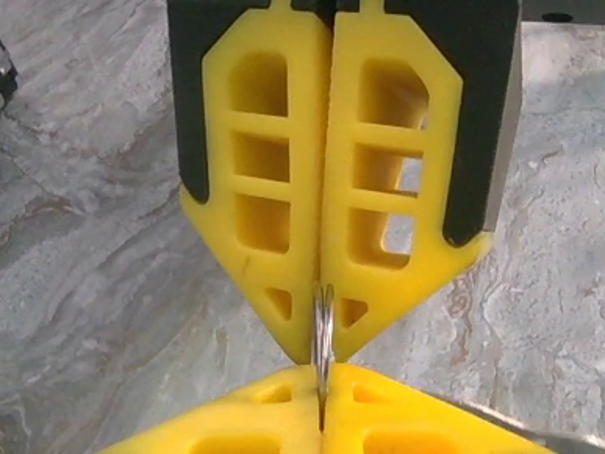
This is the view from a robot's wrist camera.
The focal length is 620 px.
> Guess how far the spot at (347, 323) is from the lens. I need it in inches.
4.2 in
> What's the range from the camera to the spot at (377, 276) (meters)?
0.100 m
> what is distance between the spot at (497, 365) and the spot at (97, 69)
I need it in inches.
15.6 in
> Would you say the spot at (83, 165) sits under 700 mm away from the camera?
yep
